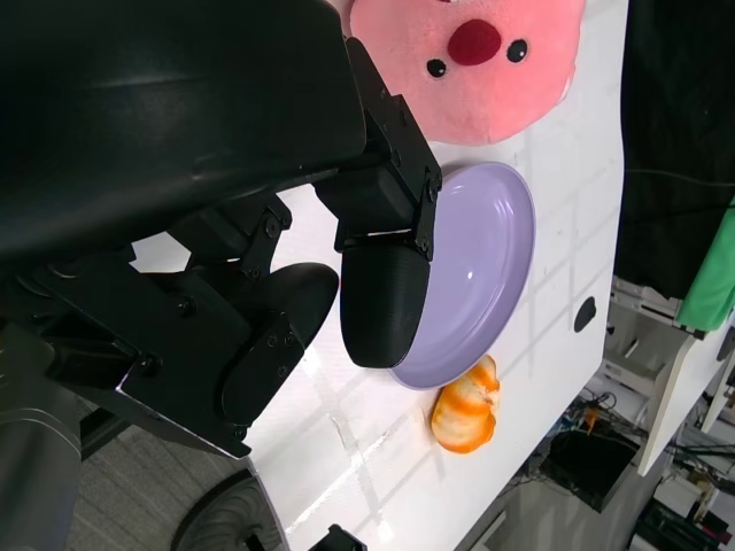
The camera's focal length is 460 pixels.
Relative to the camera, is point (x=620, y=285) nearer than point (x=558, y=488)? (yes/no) yes
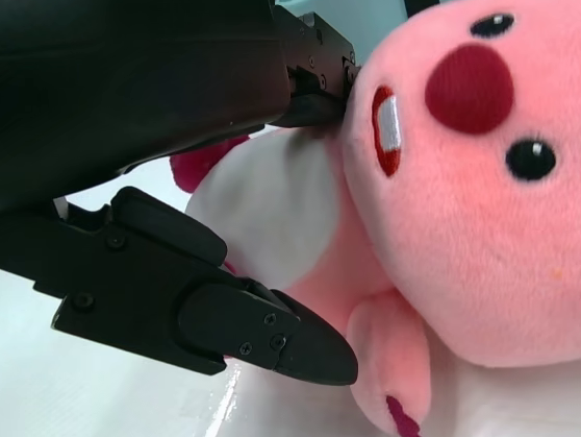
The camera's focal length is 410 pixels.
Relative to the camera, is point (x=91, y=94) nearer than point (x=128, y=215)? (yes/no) yes
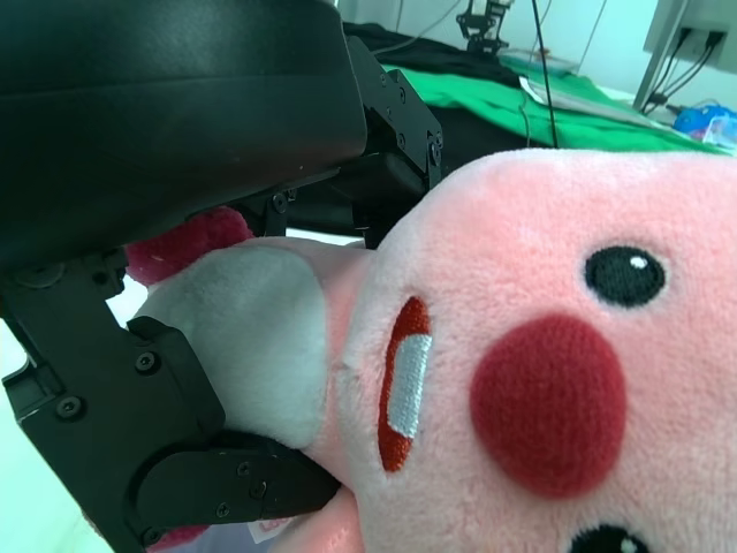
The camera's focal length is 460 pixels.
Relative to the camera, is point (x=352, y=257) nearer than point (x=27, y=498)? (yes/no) yes
